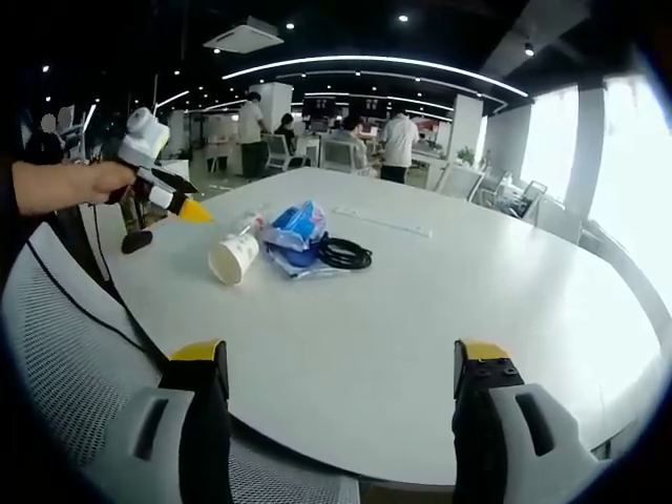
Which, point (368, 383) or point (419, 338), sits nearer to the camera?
point (368, 383)

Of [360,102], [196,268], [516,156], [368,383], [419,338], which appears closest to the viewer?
[368,383]

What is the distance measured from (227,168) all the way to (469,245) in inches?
190.84

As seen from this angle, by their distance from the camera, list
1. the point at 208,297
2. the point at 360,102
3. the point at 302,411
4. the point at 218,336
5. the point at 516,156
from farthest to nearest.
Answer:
1. the point at 516,156
2. the point at 360,102
3. the point at 208,297
4. the point at 218,336
5. the point at 302,411

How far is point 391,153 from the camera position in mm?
2568

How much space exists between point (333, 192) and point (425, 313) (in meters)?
0.625

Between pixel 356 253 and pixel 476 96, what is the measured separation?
5.780 m

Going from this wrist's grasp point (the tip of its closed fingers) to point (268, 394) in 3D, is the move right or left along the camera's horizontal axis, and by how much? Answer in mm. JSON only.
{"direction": "left", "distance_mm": 88}

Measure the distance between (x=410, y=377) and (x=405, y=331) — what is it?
0.077 meters

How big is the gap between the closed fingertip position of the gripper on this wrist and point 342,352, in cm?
14.8

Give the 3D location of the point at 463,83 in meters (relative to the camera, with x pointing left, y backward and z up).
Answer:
(-2.747, -3.316, 3.646)

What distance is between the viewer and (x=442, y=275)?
0.421 metres

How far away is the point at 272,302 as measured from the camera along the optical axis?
318mm

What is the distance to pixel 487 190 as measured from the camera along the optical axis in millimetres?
2199

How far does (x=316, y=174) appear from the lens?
43.13 inches

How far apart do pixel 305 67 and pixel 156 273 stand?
558.4 cm

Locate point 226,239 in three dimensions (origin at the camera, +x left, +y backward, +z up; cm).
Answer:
(18.9, -33.9, 1.4)

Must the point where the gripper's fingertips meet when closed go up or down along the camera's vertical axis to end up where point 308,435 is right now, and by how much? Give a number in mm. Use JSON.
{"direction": "down", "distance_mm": 127}

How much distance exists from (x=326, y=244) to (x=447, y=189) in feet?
4.793

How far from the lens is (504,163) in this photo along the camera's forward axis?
3476 mm

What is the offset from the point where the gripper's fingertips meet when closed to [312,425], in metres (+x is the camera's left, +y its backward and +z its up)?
(0.038, -0.041, -0.122)

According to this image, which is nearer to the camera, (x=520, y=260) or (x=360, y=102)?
(x=520, y=260)

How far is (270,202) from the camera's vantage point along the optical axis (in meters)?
0.701

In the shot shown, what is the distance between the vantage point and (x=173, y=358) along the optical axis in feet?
0.236

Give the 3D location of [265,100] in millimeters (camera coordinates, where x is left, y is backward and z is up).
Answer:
(1705, -4083, 3404)

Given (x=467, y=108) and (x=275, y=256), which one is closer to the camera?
(x=275, y=256)

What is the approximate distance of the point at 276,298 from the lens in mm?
328
